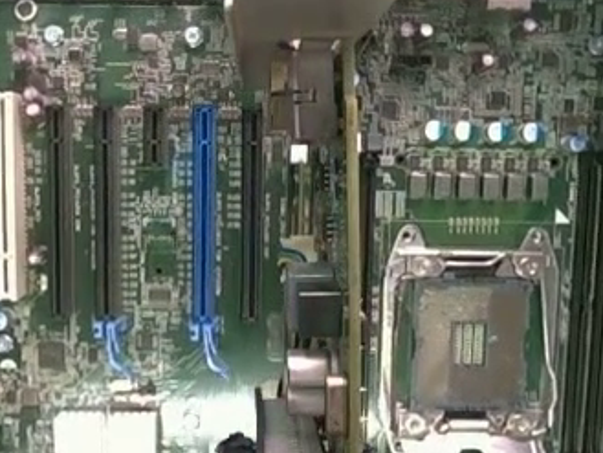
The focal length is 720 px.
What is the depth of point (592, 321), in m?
0.314
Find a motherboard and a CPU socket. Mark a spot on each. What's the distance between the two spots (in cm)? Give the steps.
Motherboard: pixel (131, 224), depth: about 30.9 cm
CPU socket: pixel (464, 380), depth: about 31.5 cm
Offset in the image plane: about 16.0 cm
Depth offset = 31.5 - 30.9 = 0.6 cm
Straight-line distance = sqrt(offset in the image plane^2 + depth offset^2) = sqrt(16.0^2 + 0.6^2) = 16.0 cm
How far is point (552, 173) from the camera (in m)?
0.308
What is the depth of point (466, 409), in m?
0.316
